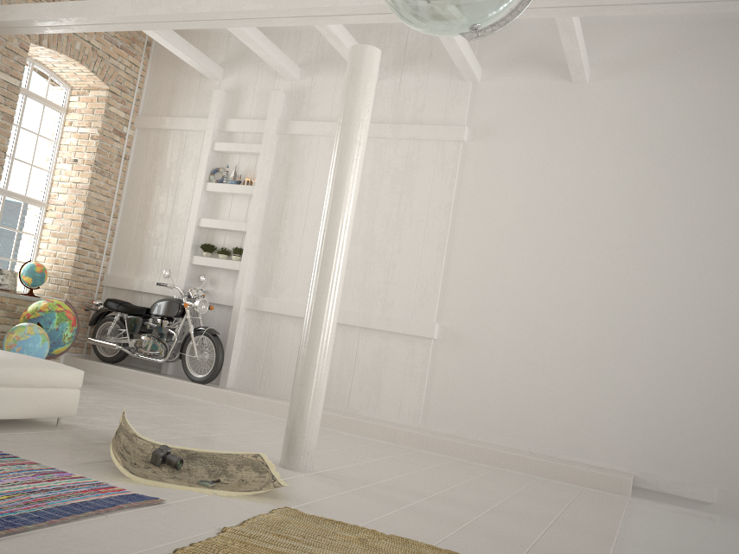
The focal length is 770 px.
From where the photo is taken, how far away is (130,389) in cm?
865

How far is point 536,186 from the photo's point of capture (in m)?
8.50

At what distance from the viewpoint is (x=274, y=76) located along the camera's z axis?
9.79m

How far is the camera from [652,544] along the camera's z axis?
5.31 meters

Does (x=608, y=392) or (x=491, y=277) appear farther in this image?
(x=491, y=277)

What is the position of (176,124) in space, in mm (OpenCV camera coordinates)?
(-2591, -2049, 10115)

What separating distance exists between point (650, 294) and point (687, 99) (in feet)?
6.59

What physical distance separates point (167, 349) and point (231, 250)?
1476 mm

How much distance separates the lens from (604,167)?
829cm

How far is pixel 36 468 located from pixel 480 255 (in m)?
5.67

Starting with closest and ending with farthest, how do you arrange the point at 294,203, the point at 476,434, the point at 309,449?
the point at 309,449, the point at 476,434, the point at 294,203

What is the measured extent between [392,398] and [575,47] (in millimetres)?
4091

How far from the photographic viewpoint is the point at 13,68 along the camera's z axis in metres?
8.28

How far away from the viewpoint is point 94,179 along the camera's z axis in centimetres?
976

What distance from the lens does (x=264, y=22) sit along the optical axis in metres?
6.43

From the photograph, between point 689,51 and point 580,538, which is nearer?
point 580,538

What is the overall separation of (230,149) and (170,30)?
163cm

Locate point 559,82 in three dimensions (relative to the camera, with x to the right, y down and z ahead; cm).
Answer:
(204, -211, 857)

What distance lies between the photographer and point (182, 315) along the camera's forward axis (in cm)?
927

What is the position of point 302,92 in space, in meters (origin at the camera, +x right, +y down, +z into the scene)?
(-0.85, -2.33, 9.61)

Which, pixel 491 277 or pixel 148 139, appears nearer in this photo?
pixel 491 277

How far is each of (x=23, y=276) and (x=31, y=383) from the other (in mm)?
4800

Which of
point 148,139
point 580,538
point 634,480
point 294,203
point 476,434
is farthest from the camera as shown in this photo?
point 148,139
